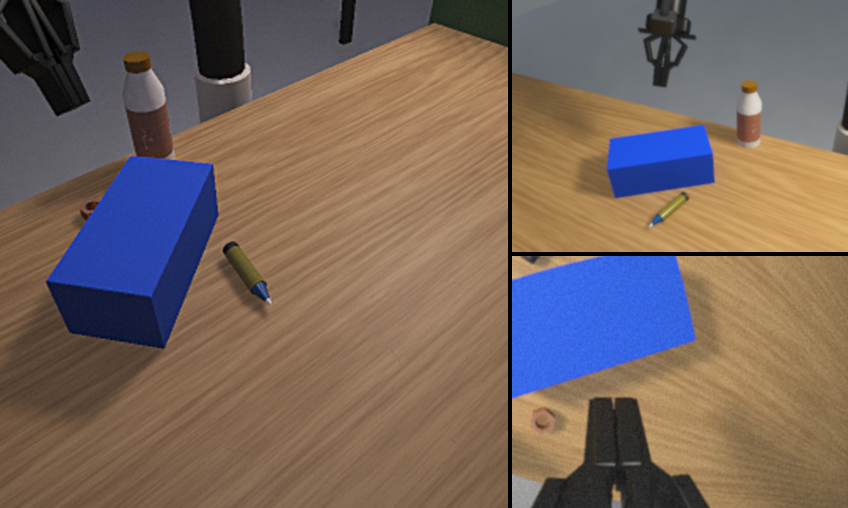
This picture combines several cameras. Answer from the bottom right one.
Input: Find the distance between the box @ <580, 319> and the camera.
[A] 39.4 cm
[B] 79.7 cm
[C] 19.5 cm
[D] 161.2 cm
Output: C
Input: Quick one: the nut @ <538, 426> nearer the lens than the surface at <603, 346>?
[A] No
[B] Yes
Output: A
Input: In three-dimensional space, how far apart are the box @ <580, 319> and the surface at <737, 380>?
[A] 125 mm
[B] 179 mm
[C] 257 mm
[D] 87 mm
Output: C
